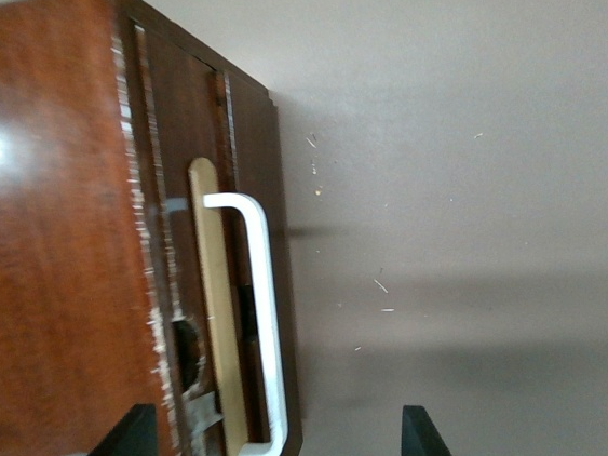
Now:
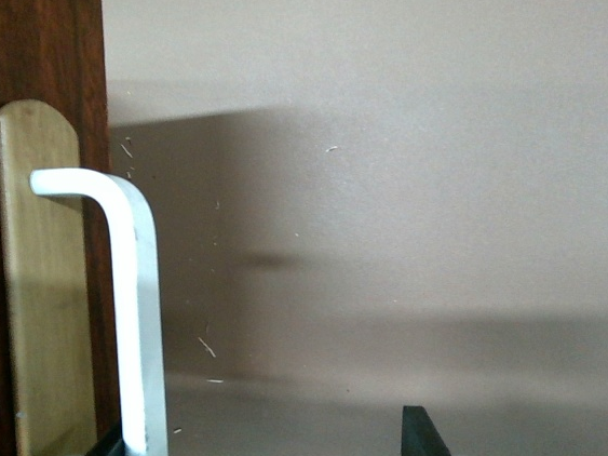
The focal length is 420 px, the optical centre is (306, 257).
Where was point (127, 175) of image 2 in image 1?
[313, 163]
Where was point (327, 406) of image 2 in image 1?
[475, 320]
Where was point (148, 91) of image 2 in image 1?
[328, 94]
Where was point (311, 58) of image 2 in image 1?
[463, 66]
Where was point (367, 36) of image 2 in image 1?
[507, 48]
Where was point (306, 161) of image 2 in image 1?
[459, 144]
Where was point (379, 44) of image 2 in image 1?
[517, 54]
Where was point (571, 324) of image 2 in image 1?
out of view
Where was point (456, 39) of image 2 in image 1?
[577, 48]
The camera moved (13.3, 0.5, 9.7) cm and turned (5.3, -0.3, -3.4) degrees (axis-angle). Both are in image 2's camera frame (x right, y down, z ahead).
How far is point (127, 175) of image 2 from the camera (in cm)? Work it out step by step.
Same point in image 1: (313, 163)
Lens distortion: small
Corrected for the turn = (313, 163) rotated by (-5.3, 0.3, 3.4) degrees = (319, 204)
Disparity in x = 319 - 127 = 192 px
Pixels from centre = 319 - 306 = 13 px
Depth = (focal length * move right - pixels from centre * move ahead) / disparity = (420 * 13.3 - 13 * 9.7) / 192 = (5586 - 126.1) / 192 = 5459.9 / 192 = 28.4 cm
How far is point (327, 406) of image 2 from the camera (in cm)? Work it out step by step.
Same point in image 1: (475, 320)
Lens distortion: small
Corrected for the turn = (475, 320) rotated by (-5.3, 0.3, 3.4) degrees = (476, 371)
Disparity in x = 476 - 327 = 149 px
Pixels from centre = 476 - 306 = 170 px
Depth = (focal length * move right - pixels from centre * move ahead) / disparity = (420 * 13.3 - 170 * 9.7) / 149 = (5586 - 1649) / 149 = 3937 / 149 = 26.4 cm
